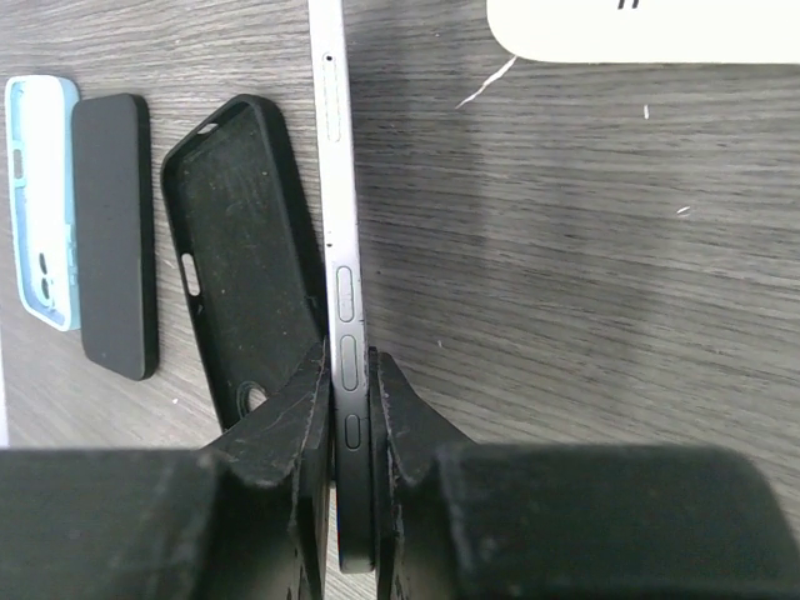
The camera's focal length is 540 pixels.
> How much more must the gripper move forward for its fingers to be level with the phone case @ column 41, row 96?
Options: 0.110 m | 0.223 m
0.223 m
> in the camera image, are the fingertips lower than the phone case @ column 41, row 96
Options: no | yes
yes
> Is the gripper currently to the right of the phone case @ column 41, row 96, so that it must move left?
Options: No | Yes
Yes
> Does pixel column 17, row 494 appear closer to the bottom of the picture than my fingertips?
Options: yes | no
yes
